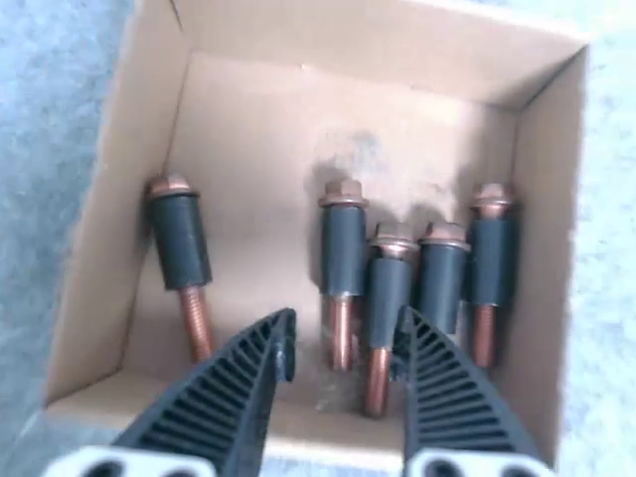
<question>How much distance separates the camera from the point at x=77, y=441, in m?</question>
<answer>0.172 meters</answer>
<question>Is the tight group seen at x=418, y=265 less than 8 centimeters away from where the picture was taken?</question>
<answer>No</answer>
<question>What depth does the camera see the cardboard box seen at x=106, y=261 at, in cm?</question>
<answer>14.9 centimeters</answer>
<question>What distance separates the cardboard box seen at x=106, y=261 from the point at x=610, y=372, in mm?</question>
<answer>203 millimeters</answer>
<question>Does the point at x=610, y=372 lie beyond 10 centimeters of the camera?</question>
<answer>Yes</answer>
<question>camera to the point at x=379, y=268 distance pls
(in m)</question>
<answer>0.173 meters</answer>
